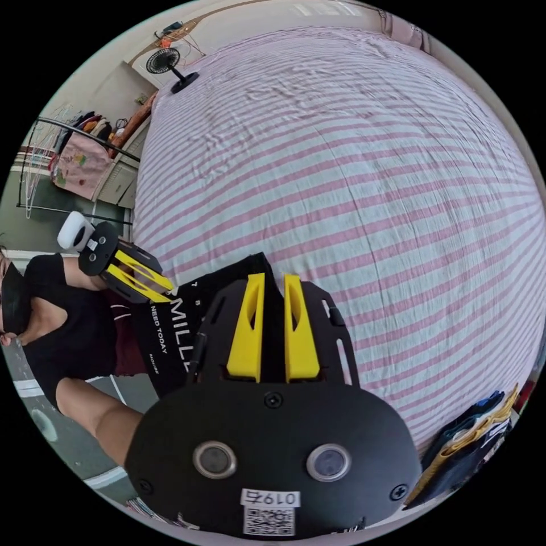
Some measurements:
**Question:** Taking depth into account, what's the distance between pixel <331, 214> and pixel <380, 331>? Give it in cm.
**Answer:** roughly 18.9 centimeters

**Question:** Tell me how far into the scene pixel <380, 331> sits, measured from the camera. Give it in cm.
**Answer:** Close to 19.7 centimeters.

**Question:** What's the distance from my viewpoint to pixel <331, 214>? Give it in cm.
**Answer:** Around 21.9 centimeters.

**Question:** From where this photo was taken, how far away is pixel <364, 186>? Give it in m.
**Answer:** I'd say 0.203 meters.

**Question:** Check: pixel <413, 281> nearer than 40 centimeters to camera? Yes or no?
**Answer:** yes

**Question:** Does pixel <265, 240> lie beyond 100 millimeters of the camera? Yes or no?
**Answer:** yes

